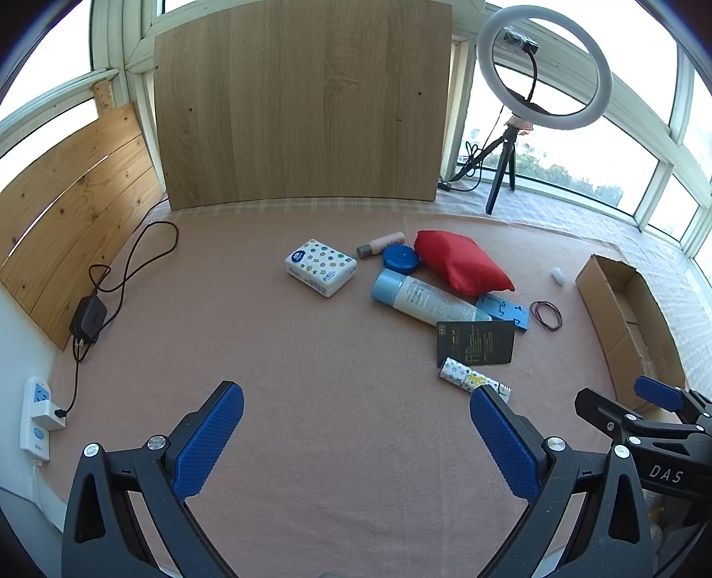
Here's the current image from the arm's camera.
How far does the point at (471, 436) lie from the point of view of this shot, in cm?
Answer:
22.1
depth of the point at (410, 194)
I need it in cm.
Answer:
47.3
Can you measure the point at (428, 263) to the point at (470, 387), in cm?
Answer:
16.0
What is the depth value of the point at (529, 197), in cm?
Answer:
55.4
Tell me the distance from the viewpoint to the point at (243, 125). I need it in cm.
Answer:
37.3
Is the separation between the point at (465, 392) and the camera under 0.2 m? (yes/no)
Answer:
no
